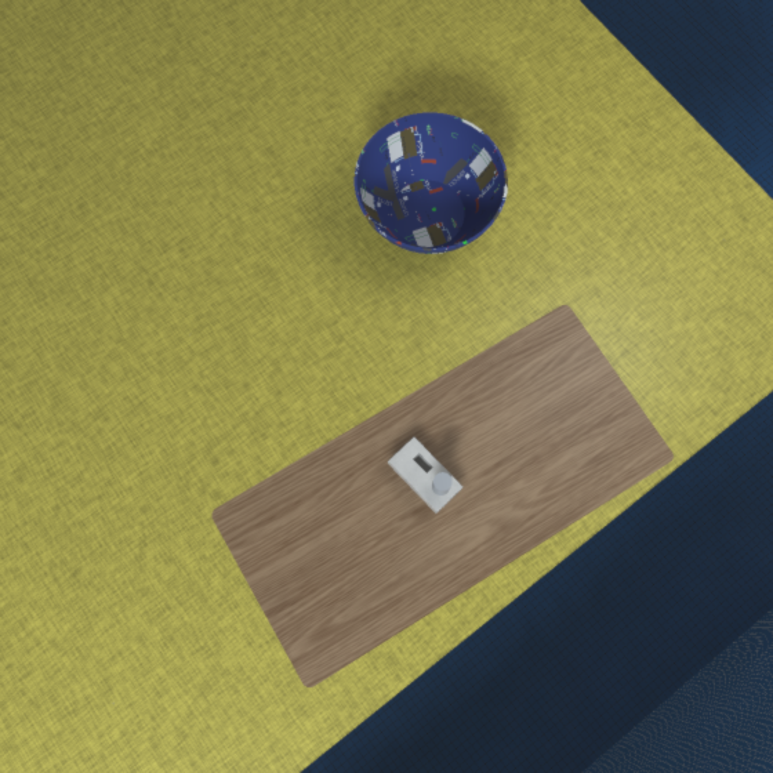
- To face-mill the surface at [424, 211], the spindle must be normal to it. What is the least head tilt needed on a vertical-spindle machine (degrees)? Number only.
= 0
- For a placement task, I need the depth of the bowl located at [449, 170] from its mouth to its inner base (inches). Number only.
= 3
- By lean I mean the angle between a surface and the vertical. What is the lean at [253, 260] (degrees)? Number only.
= 90
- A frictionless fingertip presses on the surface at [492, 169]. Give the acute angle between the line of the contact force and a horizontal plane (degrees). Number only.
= 21
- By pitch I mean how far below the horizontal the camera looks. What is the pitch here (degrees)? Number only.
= 75
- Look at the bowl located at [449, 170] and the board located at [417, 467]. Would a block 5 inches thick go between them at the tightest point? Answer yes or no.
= yes
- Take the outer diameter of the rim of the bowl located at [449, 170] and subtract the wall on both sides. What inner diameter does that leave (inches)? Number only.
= 7
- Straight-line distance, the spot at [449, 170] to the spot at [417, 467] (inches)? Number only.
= 14
